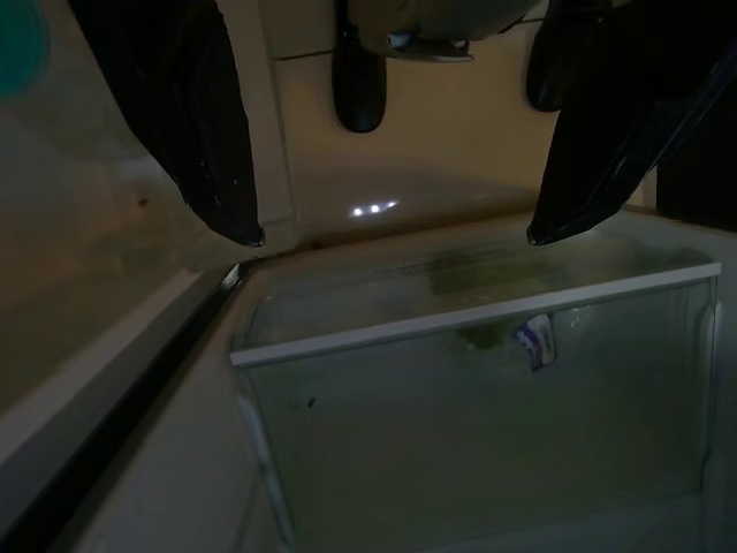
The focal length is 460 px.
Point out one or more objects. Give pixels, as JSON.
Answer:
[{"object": "clear crisper drawer", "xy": [483, 392]}]

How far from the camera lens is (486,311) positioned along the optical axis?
0.374 meters

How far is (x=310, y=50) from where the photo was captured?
0.601 meters

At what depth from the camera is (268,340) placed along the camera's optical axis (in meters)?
0.368

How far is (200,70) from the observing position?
2.74 inches

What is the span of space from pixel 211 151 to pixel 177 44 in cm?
1.7

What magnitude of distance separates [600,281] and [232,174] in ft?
1.200

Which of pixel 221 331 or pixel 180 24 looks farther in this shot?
pixel 221 331

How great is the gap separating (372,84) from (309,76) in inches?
3.49

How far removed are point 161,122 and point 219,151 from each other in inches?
0.45

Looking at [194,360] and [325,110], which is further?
[325,110]

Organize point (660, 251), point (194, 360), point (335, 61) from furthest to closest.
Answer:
1. point (335, 61)
2. point (660, 251)
3. point (194, 360)

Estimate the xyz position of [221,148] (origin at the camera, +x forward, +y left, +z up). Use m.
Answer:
(0.082, 0.026, 0.025)

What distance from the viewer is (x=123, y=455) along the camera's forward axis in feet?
0.643

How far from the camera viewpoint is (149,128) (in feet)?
0.237

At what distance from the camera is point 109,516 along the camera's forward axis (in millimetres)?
170

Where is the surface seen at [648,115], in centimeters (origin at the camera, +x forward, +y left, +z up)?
(7.0, -4.4, 2.6)

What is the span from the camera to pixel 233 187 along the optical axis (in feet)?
0.291
